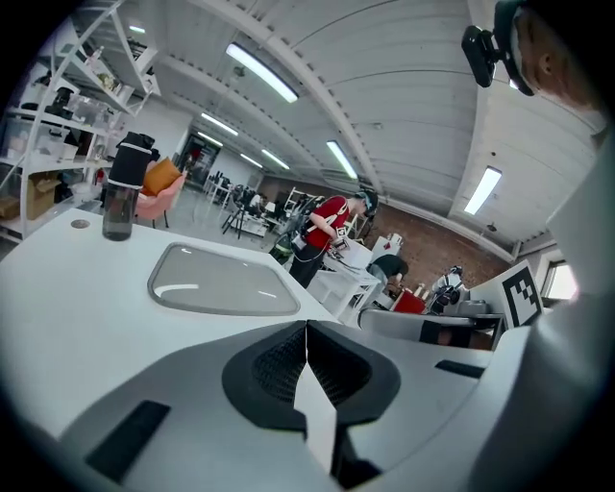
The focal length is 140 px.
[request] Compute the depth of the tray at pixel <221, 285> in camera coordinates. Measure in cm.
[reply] roughly 32 cm
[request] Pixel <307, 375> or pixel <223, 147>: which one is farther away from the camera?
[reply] pixel <223, 147>
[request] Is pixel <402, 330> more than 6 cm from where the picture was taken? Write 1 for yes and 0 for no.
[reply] 1
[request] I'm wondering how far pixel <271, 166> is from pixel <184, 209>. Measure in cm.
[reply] roughly 341 cm
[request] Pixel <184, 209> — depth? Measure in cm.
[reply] roughly 273 cm
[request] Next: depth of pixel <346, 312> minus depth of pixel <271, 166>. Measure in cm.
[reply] roughly -276 cm
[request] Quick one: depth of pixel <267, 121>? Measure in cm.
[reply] roughly 285 cm
